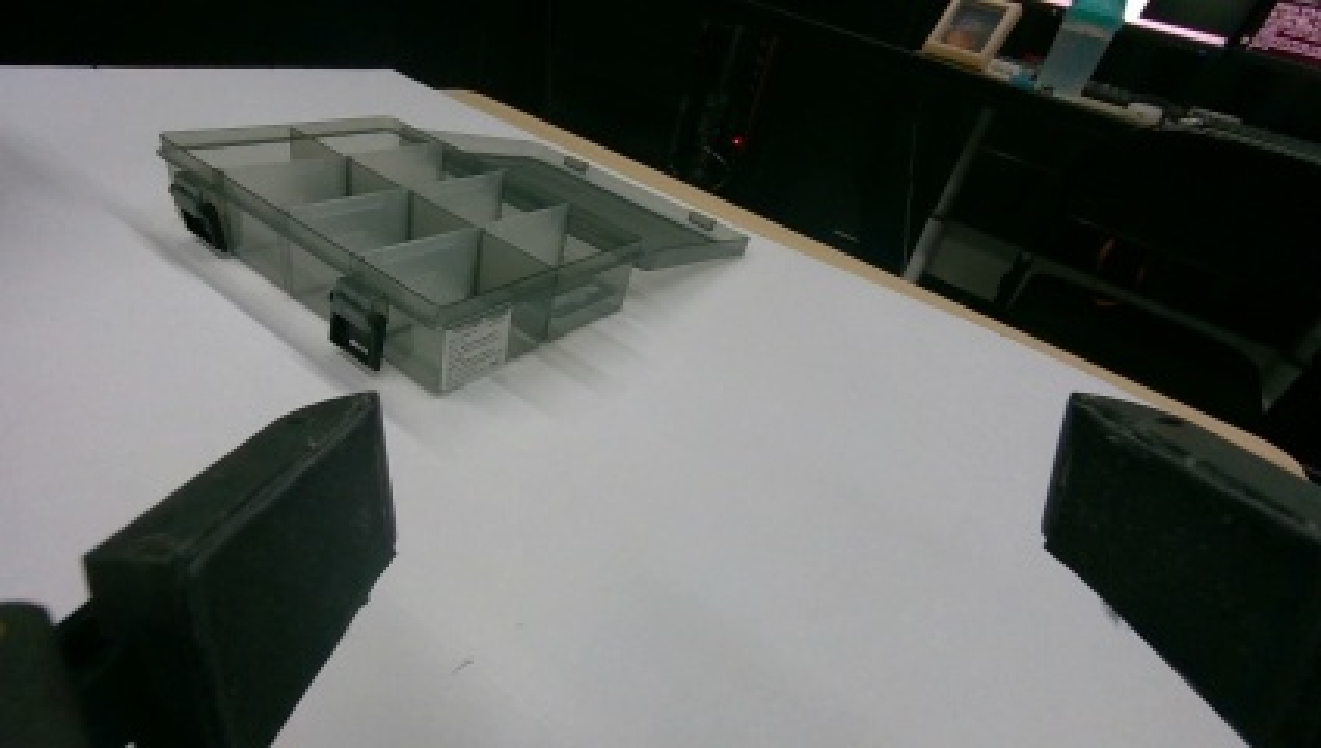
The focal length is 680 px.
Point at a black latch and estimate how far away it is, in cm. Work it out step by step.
Pixel: (359, 310)
Endpoints: (359, 285), (359, 359)
Size in pixels = 359 - 285 = 74 px
Actual size ~ 2.9 cm
Depth = focal length * actual size / size in pixels = 680 * 2.9 / 74 = 26.6 cm
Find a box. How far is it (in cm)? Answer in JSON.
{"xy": [453, 241], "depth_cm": 29.3}
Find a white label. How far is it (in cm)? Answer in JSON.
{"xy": [478, 338], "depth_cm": 26.2}
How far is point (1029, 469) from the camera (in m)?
0.32
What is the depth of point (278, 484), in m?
0.06
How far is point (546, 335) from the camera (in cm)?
30.5
